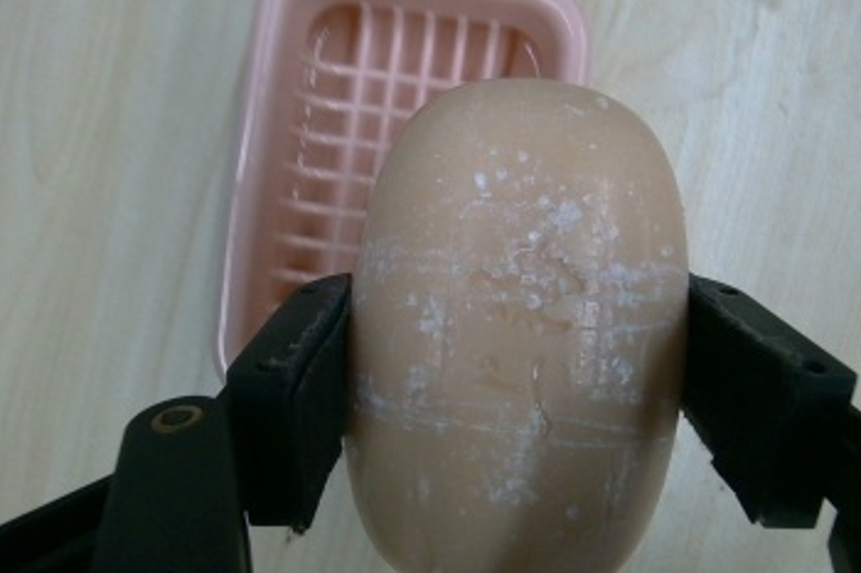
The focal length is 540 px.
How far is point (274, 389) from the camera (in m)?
0.066
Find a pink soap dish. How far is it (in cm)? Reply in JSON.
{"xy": [365, 47], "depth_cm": 14.8}
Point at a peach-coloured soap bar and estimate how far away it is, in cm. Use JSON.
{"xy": [520, 281], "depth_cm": 7.6}
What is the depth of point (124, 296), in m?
0.166
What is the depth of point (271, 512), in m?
0.070
